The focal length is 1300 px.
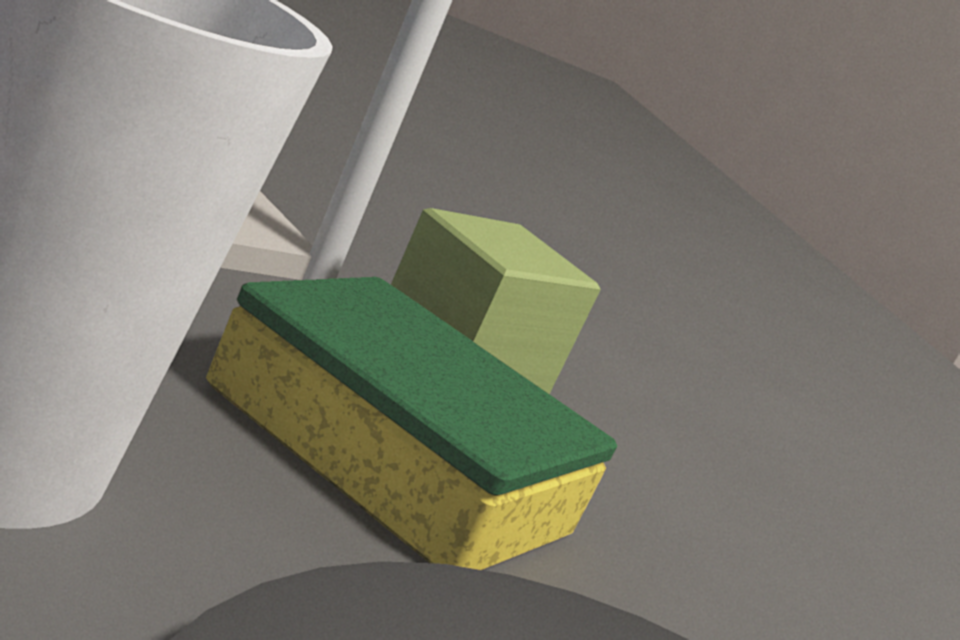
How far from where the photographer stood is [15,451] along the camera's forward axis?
240mm

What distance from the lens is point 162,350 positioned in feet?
0.815

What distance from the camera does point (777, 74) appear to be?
10.469 ft

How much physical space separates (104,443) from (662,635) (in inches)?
4.96

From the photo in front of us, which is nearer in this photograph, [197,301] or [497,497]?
[197,301]

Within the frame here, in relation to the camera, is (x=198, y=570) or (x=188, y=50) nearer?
(x=188, y=50)

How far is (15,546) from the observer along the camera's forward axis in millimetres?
246

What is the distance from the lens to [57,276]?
0.734 feet

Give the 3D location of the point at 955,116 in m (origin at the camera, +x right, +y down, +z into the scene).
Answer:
(1.031, -0.441, 2.816)

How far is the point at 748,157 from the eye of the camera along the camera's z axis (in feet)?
10.598

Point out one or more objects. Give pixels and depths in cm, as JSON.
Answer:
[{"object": "sponge", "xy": [409, 418], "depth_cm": 30.2}]

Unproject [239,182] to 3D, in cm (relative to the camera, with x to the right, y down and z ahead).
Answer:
(-4.3, -2.5, 23.4)

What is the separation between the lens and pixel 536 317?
403mm

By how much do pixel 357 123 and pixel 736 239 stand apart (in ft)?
0.898

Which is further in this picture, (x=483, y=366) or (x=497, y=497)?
(x=483, y=366)

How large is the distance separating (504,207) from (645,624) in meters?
0.380

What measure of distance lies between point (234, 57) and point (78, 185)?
34 mm

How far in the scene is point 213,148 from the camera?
0.222m
